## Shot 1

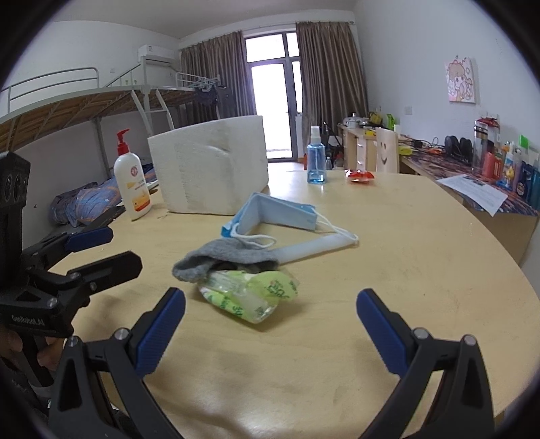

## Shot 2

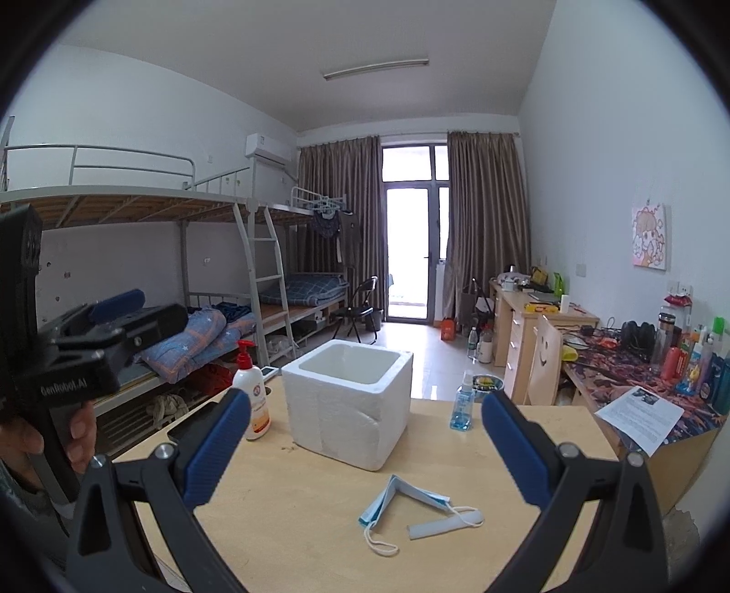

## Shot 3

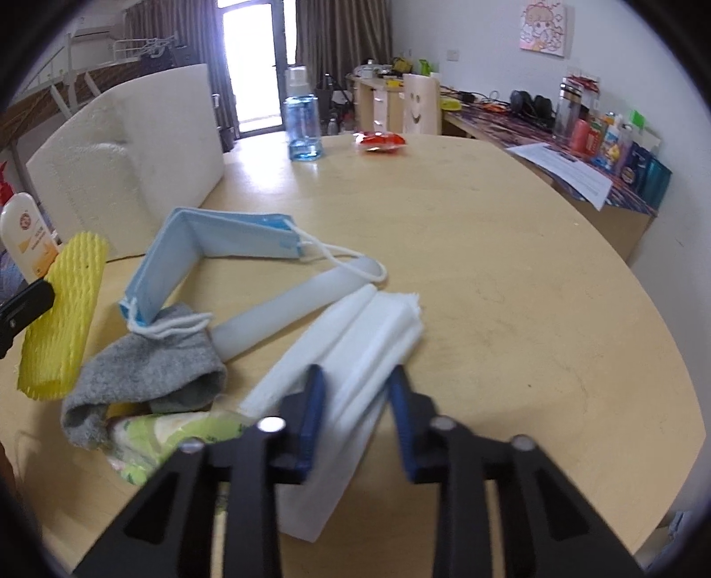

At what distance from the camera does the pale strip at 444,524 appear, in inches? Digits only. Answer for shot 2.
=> 11.1
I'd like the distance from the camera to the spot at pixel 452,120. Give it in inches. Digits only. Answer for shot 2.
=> 123.2
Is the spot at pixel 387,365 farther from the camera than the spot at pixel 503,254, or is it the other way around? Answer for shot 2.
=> spot at pixel 503,254
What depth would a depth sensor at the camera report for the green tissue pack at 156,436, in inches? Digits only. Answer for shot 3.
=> 3.3
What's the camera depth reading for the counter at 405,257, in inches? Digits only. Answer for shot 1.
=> 8.3
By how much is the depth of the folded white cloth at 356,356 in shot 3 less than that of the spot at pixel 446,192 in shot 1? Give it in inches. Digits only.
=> 9.7
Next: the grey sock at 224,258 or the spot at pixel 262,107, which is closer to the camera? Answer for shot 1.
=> grey sock at 224,258
